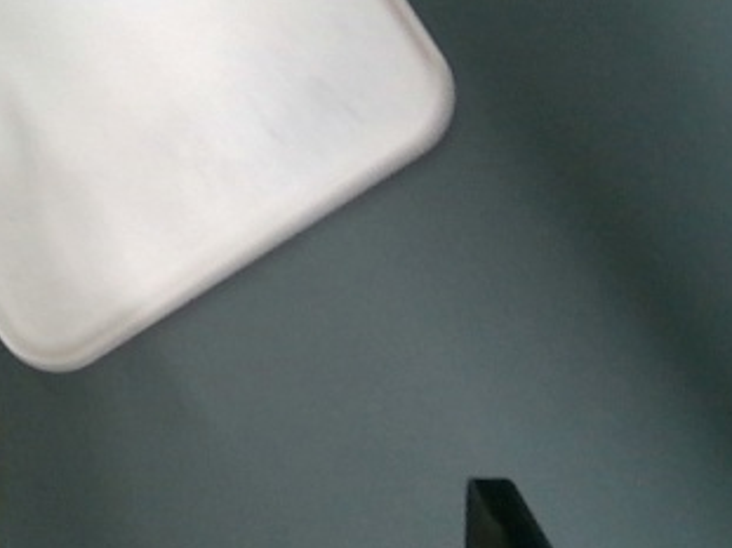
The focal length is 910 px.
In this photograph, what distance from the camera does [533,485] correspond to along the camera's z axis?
505 mm

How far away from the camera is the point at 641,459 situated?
506 mm

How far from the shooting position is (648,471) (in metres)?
0.507

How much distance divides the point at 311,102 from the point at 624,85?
16.2 centimetres

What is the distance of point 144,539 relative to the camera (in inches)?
19.57

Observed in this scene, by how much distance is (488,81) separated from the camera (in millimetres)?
479

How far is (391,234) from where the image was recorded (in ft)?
1.593

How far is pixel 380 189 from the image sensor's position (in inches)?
19.00

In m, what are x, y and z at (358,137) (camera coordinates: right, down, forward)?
(-0.004, -0.073, 0.480)

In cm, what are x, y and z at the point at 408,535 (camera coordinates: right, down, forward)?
(2.1, 13.8, 50.4)

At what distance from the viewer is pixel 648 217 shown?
1.616ft

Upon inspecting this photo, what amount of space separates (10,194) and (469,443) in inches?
11.00

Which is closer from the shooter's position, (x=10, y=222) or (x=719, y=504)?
(x=10, y=222)

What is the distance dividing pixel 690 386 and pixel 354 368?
174mm

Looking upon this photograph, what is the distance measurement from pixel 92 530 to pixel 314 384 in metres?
0.146

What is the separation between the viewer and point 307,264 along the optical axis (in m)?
0.486

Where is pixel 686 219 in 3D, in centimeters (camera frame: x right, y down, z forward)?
(16.4, -2.9, 49.4)

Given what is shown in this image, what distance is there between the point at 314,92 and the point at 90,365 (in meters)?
0.191

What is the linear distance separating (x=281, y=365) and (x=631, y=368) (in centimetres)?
18.3
